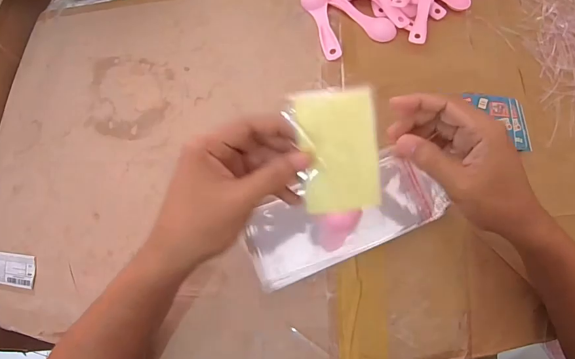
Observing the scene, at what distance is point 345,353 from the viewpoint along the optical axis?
0.35 metres

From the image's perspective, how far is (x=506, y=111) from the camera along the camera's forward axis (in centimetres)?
39.4

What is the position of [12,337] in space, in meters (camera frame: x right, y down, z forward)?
(-0.339, 0.204, 0.384)

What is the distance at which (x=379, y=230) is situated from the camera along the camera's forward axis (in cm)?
44.4

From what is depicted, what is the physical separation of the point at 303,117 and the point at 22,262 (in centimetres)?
36.9

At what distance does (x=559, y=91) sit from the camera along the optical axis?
40.8cm

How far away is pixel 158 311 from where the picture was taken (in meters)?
0.31

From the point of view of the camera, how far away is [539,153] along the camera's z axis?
0.39 metres

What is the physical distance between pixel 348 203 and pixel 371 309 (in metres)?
0.13

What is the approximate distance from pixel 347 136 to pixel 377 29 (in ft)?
0.72

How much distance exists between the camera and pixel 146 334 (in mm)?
318

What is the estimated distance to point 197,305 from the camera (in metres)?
0.37

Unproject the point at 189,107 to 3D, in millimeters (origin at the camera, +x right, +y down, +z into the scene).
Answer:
(-109, -78, 432)

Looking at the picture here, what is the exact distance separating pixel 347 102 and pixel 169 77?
0.25 m

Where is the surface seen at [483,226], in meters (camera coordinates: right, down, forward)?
(0.153, 0.040, 0.292)

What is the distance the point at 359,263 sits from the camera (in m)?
0.38
